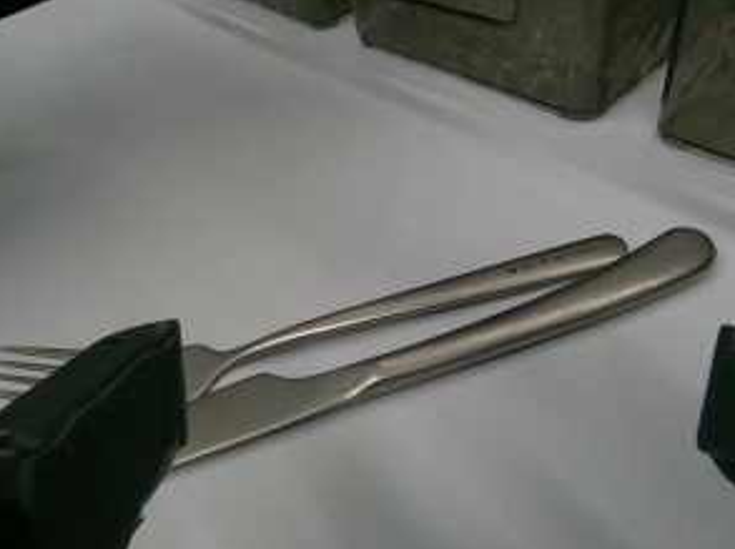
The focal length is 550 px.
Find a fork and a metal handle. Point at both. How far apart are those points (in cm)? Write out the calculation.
Fork: pixel (540, 269), depth ≈ 16.8 cm
Metal handle: pixel (673, 259), depth ≈ 15.6 cm
Gap across the image ≈ 3.5 cm
Depth gap = 16.8 − 15.6 = 1.2 cm
Distance = √(gap across the image² + depth gap²) = √(3.5² + 1.2²) = 3.7 cm
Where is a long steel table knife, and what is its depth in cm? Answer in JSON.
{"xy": [267, 404], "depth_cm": 15.7}
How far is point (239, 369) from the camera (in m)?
0.17
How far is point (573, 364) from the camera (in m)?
0.15
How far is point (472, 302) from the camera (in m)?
0.17
